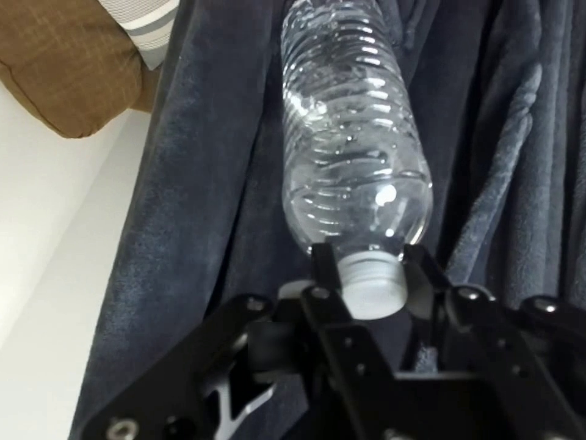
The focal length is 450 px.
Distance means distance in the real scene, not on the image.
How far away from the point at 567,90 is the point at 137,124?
161.2 centimetres

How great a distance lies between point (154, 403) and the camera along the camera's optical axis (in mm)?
84

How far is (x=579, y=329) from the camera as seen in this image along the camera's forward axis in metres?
0.109

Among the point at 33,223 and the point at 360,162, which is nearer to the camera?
the point at 360,162

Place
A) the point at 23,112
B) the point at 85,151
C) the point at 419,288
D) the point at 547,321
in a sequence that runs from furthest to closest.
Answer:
the point at 85,151 → the point at 23,112 → the point at 419,288 → the point at 547,321

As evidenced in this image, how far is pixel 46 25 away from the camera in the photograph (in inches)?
38.11

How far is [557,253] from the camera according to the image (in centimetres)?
36.3

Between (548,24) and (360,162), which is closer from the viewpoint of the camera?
(360,162)

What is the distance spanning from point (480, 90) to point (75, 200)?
1.597 meters

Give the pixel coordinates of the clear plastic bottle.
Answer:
[355,134]

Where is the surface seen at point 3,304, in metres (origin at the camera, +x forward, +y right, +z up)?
(1.503, -0.984, -0.285)

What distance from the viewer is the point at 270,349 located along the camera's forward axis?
11.8cm

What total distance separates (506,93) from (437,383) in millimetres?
311

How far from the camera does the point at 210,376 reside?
94 millimetres

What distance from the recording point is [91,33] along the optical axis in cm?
103.6

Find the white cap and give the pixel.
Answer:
(372, 291)

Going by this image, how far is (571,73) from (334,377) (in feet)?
1.473

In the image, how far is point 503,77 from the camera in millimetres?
347

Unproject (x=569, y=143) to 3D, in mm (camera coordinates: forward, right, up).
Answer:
(417, 254, 70)
